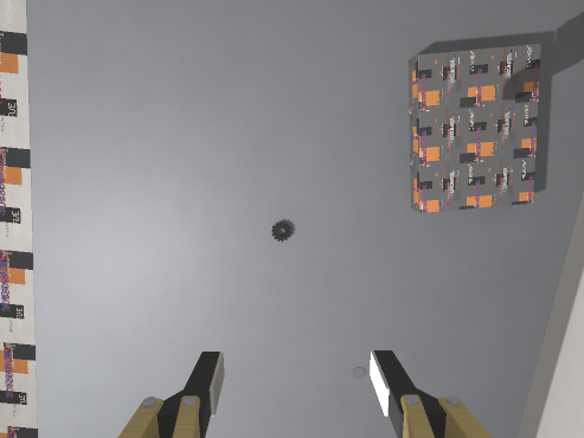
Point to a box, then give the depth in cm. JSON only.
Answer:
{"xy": [473, 127], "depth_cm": 42.6}

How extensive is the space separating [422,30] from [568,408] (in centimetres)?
65.1

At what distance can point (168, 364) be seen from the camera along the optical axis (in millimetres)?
509

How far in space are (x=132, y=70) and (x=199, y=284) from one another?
0.916 ft

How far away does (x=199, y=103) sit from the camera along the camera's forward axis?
43.7cm

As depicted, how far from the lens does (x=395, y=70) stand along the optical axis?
440 millimetres

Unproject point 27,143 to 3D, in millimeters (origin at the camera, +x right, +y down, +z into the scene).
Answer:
(-804, -228, 1076)

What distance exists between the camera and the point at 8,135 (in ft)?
3.51

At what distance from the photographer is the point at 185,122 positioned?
44.1 cm

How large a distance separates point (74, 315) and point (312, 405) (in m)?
0.35

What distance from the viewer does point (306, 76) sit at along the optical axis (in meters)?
0.44

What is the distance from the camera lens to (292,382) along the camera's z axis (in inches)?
20.61

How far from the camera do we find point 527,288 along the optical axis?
508 millimetres

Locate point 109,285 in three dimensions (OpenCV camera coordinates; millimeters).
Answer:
(-245, 89, 481)

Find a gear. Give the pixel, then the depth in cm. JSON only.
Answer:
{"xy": [281, 236], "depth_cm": 46.8}
